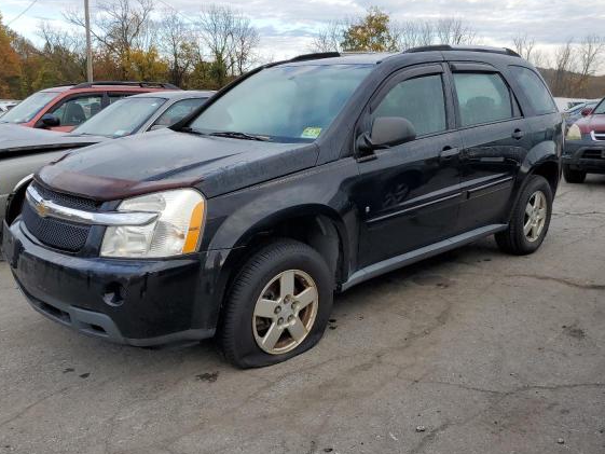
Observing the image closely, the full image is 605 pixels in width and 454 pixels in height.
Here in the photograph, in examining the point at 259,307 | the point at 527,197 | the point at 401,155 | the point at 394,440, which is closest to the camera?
the point at 394,440

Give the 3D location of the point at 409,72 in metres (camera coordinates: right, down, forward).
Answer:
(0.74, -1.07, 4.15)

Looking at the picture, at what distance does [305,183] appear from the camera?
11.0 ft

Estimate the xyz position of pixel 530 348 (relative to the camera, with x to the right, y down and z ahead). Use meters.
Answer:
(1.37, 0.73, 3.60)

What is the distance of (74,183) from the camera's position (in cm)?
311

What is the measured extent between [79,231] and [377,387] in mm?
1744

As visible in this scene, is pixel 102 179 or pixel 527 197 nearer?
pixel 102 179

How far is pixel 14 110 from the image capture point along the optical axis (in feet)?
26.5

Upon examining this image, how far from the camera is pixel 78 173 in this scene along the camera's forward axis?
323cm

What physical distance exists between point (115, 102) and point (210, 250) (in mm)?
4620

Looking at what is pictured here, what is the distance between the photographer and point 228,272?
3.03 m

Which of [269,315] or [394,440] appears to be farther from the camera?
[269,315]

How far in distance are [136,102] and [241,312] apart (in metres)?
4.42

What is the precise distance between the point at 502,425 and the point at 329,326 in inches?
55.3

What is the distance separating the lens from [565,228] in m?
6.75

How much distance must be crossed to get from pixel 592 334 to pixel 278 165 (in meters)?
2.28

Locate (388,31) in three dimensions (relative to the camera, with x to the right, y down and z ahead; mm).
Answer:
(5558, -12594, 38442)

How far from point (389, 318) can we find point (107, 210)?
208 cm

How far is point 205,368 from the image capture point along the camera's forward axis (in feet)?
11.0

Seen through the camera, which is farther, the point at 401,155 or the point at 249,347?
the point at 401,155

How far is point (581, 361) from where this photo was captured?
3438 mm

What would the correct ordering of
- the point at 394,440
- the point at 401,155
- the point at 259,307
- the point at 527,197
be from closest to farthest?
the point at 394,440 < the point at 259,307 < the point at 401,155 < the point at 527,197

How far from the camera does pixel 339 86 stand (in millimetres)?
3927
